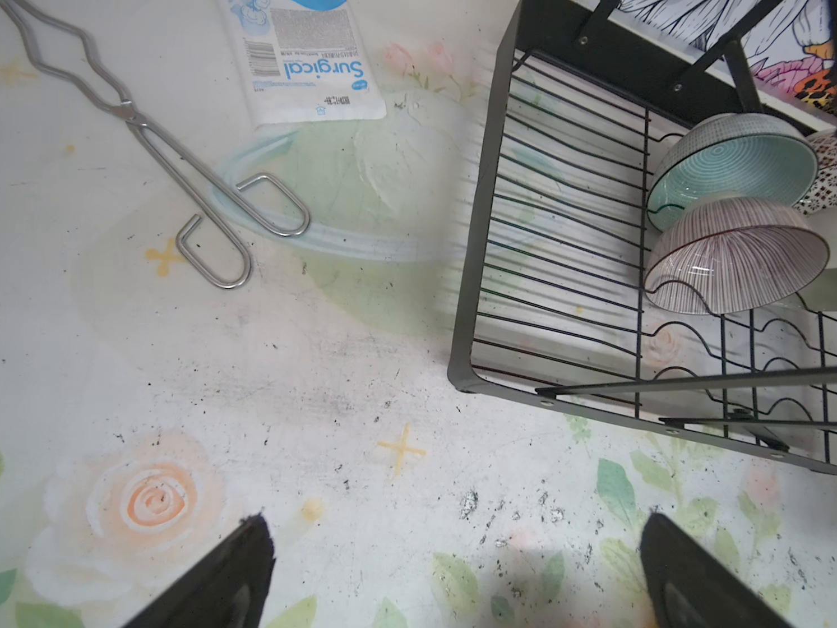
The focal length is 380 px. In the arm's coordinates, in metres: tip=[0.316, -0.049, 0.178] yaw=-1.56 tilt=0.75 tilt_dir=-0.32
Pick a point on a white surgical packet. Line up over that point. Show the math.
White surgical packet: pixel (306, 64)
Where the gripper would land: (383, 470)
Gap right in the image ≈ -0.067 m
Gap up in the image ≈ 0.269 m
Image right, in the arm's axes = (cos(yaw), sin(yaw)) = (cos(-1.56), sin(-1.56)) = (0.011, -1.000)
Image up, in the arm's axes = (-sin(yaw), cos(yaw)) = (1.000, 0.011)
Move = gap right × image right + gap up × image up = -0.067 × (0.011, -1.000) + 0.269 × (1.000, 0.011) = (0.268, 0.070) m
Goal = tip + move = (0.316, -0.049) + (0.268, 0.070) = (0.584, 0.021) m
Distance to move = √(0.268² + 0.070²) = 0.277 m
Lined up already (within 0.02 m)? 0.277 ≥ 0.02, so no
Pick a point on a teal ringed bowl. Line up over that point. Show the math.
Teal ringed bowl: pixel (731, 169)
Where the gripper would land: (383, 470)
Gap right in the image ≈ 0.279 m
Gap up in the image ≈ 0.222 m
Image right, in the arm's axes = (cos(yaw), sin(yaw)) = (cos(-1.56), sin(-1.56)) = (0.011, -1.000)
Image up, in the arm's axes = (-sin(yaw), cos(yaw)) = (1.000, 0.011)
Move = gap right × image right + gap up × image up = 0.279 × (0.011, -1.000) + 0.222 × (1.000, 0.011) = (0.225, -0.277) m
Goal = tip + move = (0.316, -0.049) + (0.225, -0.277) = (0.541, -0.326) m
Distance to move = √(0.225² + (-0.277)²) = 0.357 m
Lined up already (within 0.02 m)? 0.357 ≥ 0.02, so no
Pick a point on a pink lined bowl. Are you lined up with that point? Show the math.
Pink lined bowl: pixel (731, 257)
Where the gripper would land: (383, 470)
Gap right in the image ≈ 0.276 m
Gap up in the image ≈ 0.150 m
Image right, in the arm's axes = (cos(yaw), sin(yaw)) = (cos(-1.56), sin(-1.56)) = (0.011, -1.000)
Image up, in the arm's axes = (-sin(yaw), cos(yaw)) = (1.000, 0.011)
Move = gap right × image right + gap up × image up = 0.276 × (0.011, -1.000) + 0.150 × (1.000, 0.011) = (0.153, -0.274) m
Goal = tip + move = (0.316, -0.049) + (0.153, -0.274) = (0.469, -0.323) m
Distance to move = √(0.153² + (-0.274)²) = 0.314 m
Lined up (within 0.02 m)? 0.314 ≥ 0.02, so no
